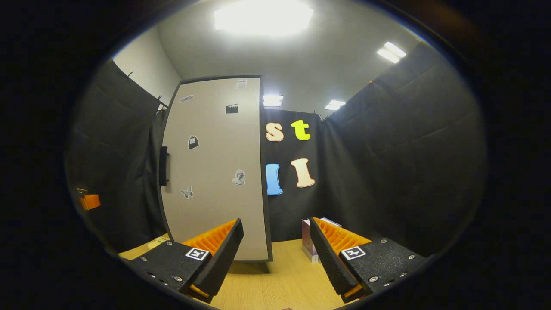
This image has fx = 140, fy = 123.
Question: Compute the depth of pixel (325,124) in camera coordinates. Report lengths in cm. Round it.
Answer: 115 cm

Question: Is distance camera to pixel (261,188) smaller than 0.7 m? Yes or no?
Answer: Yes

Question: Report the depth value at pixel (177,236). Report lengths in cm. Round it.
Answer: 34 cm

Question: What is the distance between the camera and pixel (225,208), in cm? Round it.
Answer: 39 cm

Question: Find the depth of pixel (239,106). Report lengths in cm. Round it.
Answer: 45 cm

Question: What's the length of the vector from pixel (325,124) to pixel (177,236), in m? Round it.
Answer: 1.34 m

